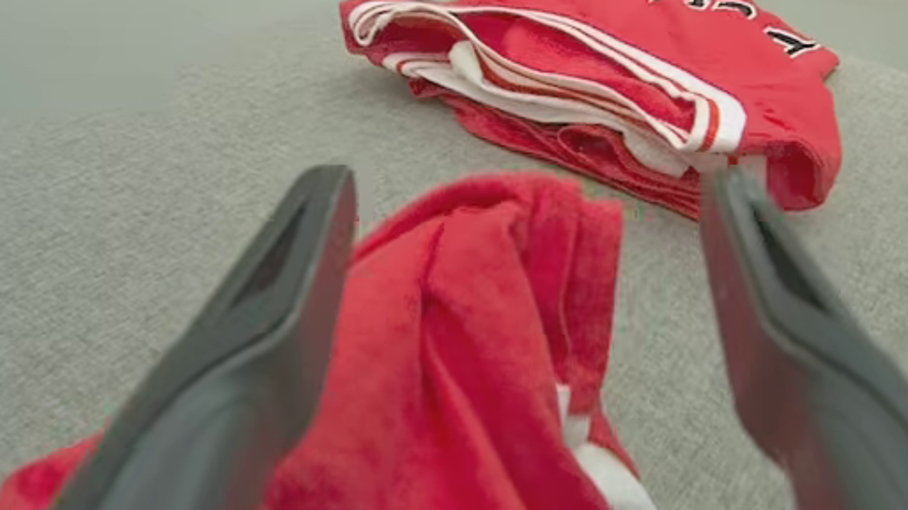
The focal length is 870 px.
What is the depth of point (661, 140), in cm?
29.4
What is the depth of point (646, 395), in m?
0.230
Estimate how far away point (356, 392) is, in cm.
12.6
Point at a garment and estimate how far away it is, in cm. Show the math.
Position in the image: (607, 66)
Edge pixels: (448, 3), (840, 148)
Apparent size = sqrt((840 - 448)**2 + (148 - 3)**2) = 418 px
True size ~ 15.8 cm
Distance from the camera = focal length * true size / apparent size = 870 * 15.8 / 418 = 32.9 cm
